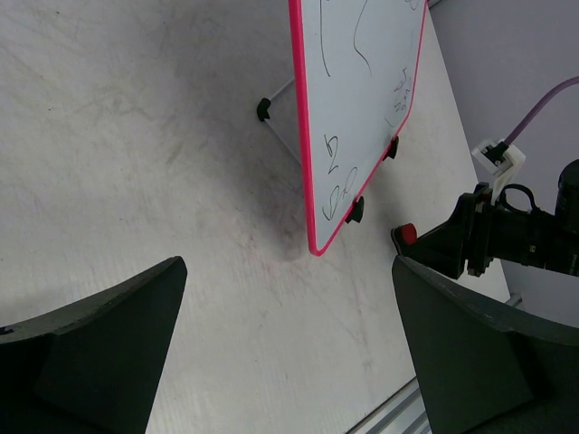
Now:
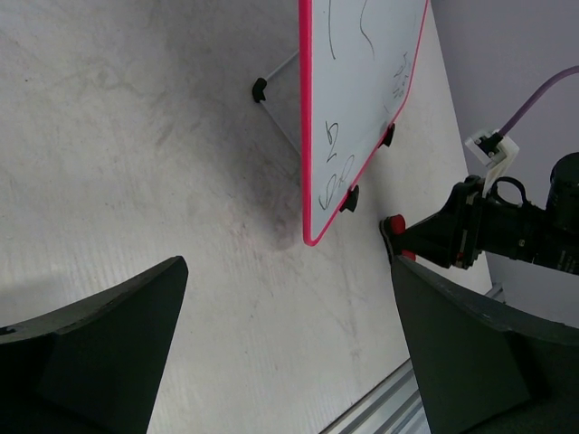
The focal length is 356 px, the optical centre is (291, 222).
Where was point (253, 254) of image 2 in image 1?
[261, 265]
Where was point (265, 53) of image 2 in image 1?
[269, 75]
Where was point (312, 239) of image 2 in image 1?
[318, 248]
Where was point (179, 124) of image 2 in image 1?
[188, 143]
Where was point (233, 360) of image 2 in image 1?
[244, 368]
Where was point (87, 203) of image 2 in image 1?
[103, 219]
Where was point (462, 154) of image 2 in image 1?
[472, 164]
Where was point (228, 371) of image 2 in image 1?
[239, 379]
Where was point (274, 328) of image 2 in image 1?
[284, 337]
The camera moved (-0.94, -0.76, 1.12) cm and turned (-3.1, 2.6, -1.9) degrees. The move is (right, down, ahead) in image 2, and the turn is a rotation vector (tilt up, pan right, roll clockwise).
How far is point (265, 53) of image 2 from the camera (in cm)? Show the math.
Same point in image 1: (269, 75)
Lens distortion: small
Without the rotation = (269, 75) rotated by (3.1, -2.6, 1.9) degrees = (257, 50)
Parallax in x = 257 − 265 = -8 px, too small to triangulate
Estimated depth ≈ 37.4 cm
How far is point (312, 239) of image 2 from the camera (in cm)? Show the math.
Same point in image 1: (318, 248)
Lens distortion: small
Without the rotation = (318, 248) rotated by (3.1, -2.6, 1.9) degrees = (301, 229)
Parallax in x = 301 − 312 = -11 px
Pixels from centre = 301 − 291 = 10 px
Depth = (focal length × move right − pixels from centre × move ahead) / parallax = (356 × (-0.94) − 10 × 1.12) / (-11) = (-334.64 − 11.2) / (-11) = -345.84 / (-11) = 31.4 cm
